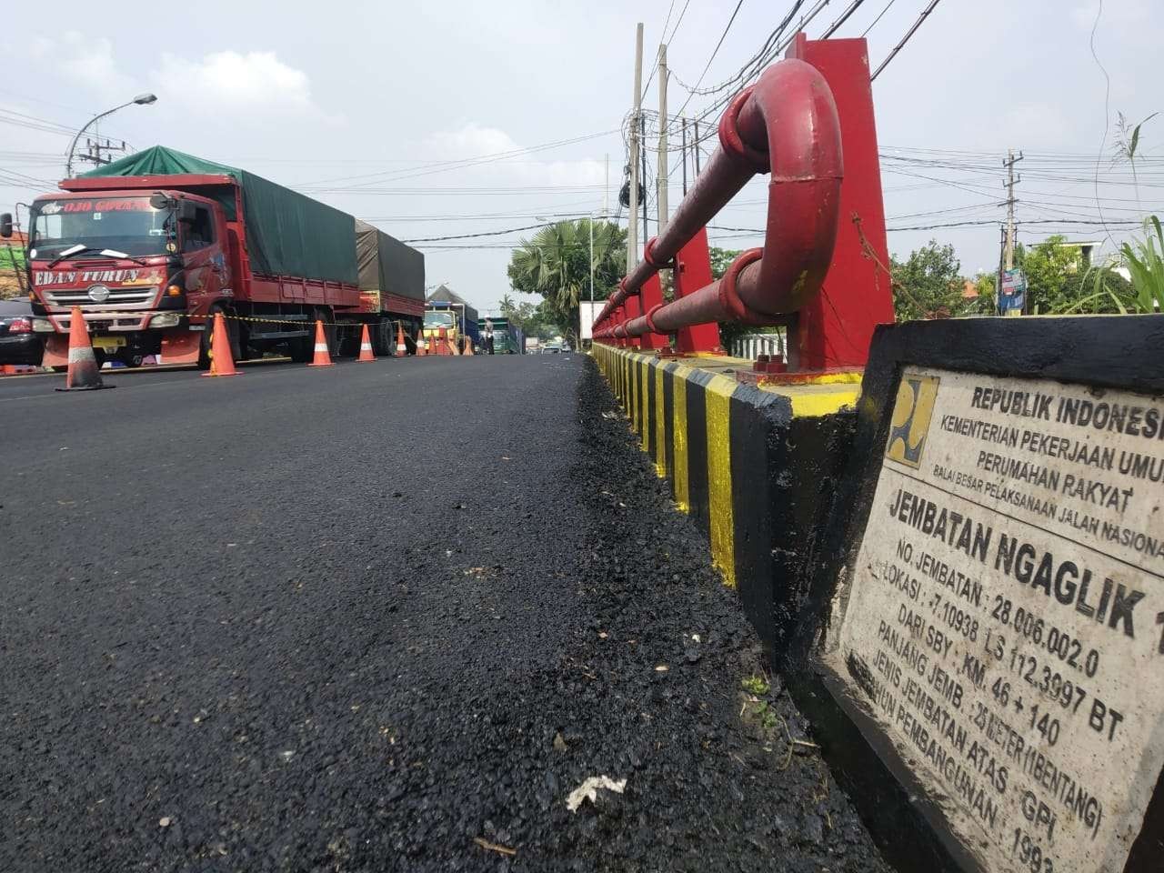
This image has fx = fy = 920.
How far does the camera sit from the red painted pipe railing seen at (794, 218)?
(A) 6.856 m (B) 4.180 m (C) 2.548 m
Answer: C
